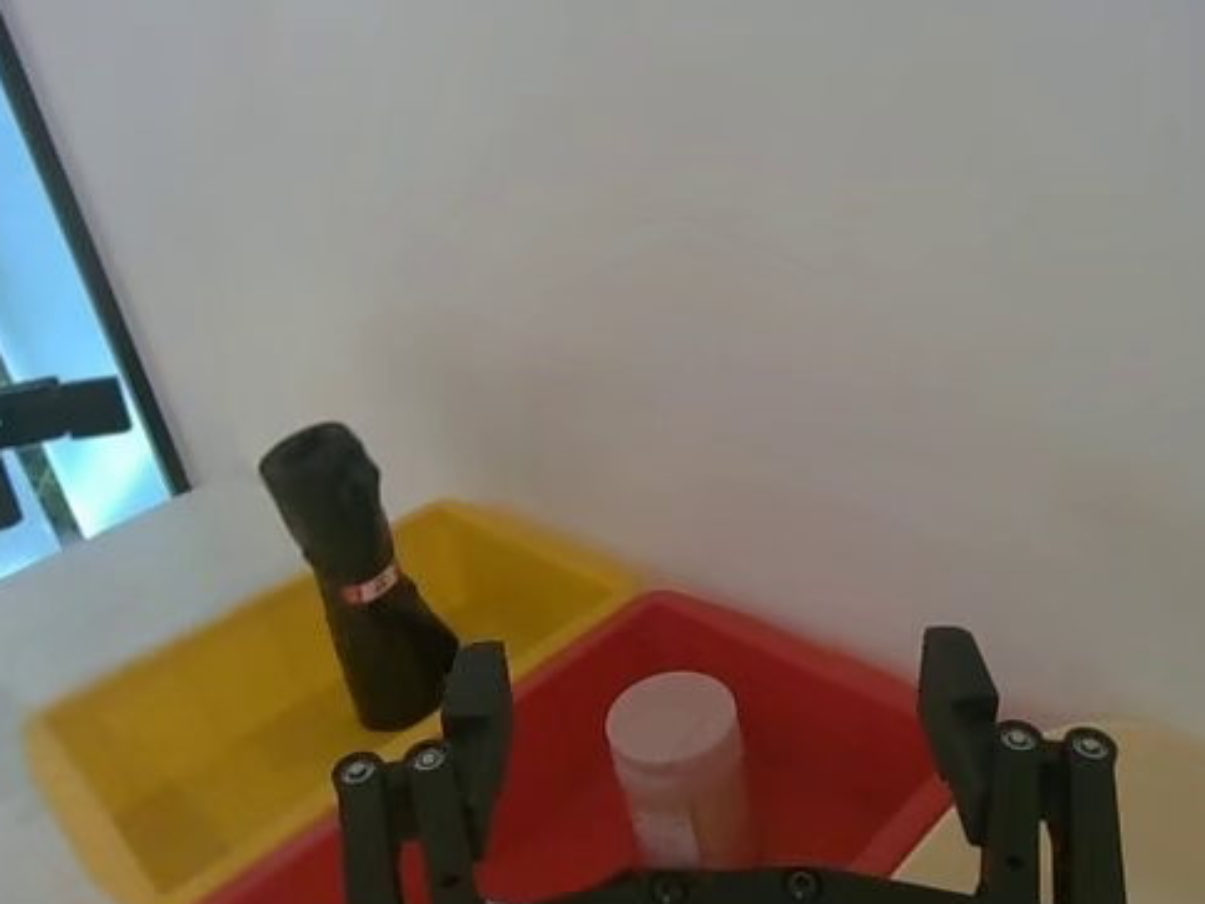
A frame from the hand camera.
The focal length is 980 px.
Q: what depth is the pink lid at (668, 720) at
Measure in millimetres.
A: 361
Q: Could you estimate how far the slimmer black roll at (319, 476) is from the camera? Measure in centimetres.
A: 42.9
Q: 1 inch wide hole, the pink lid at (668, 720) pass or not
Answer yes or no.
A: No
